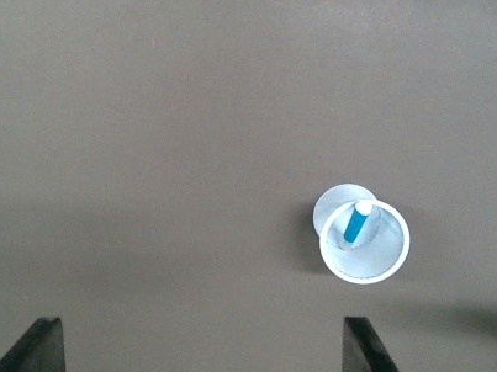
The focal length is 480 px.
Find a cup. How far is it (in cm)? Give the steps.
Location: (365, 246)
Opposite edges: (321, 198), (394, 271)
Apparent span = sqrt((394 - 321)^2 + (271 - 198)^2) = 103 px
Actual span ≈ 11.7 cm
Depth = focal length * actual span / apparent span = 480 * 11.7 / 103 = 54.5 cm
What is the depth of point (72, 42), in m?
0.552
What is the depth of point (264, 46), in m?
0.546
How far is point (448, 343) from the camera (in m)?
0.604
